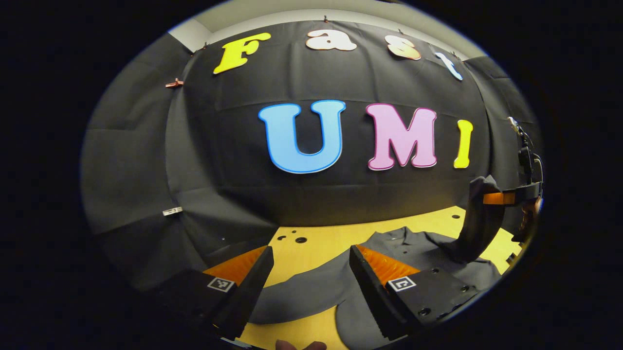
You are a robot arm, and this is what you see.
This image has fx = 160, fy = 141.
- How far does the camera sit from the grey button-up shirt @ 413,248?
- about 42.8 centimeters
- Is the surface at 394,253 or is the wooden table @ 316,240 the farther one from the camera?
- the wooden table @ 316,240
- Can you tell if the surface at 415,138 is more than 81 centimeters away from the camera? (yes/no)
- no
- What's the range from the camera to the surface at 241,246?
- about 67.2 centimeters
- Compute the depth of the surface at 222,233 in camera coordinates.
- about 62.8 centimeters
